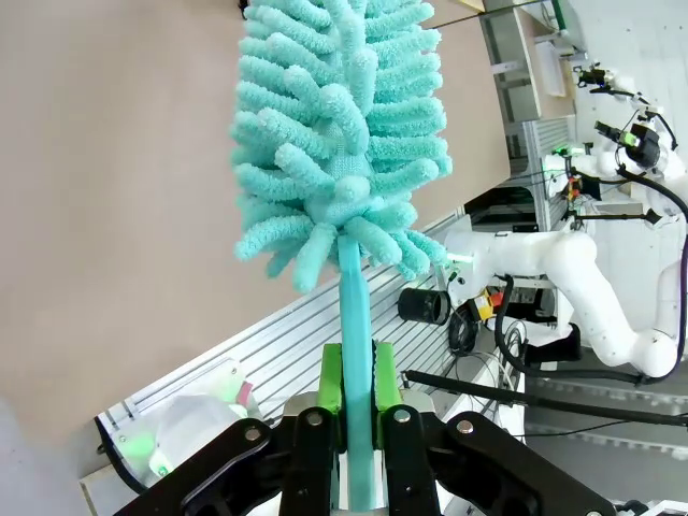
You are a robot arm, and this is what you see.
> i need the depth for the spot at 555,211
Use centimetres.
Its depth is about 197.5 centimetres.
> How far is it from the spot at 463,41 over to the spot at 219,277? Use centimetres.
Approximately 83.1 centimetres.
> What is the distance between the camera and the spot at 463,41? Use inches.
Depth: 33.0 inches.
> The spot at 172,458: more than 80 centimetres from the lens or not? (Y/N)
N
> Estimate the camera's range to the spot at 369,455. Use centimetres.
Depth: 11.3 centimetres.
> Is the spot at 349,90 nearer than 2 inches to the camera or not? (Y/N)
N
